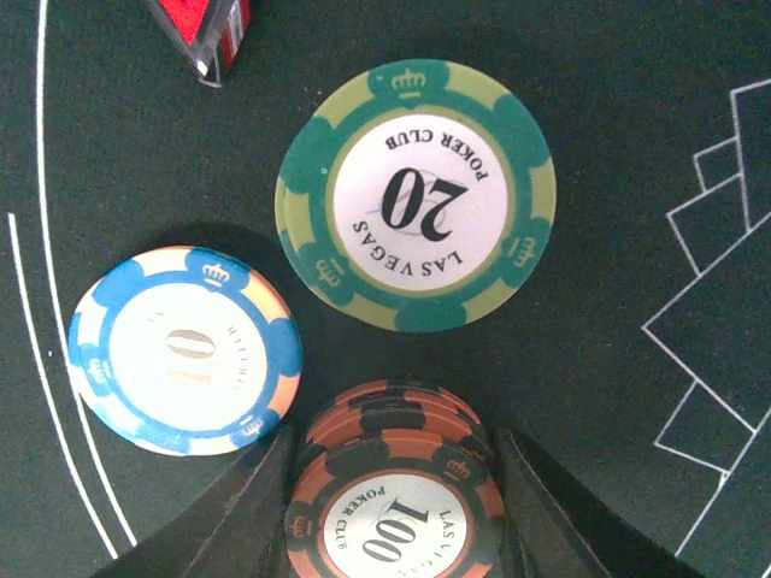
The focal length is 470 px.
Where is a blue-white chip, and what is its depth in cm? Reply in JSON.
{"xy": [186, 352], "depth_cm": 8.3}
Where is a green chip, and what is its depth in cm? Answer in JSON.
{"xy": [416, 189], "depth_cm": 6.8}
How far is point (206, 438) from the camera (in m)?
0.088
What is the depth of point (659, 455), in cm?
9.5
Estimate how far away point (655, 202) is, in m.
0.082
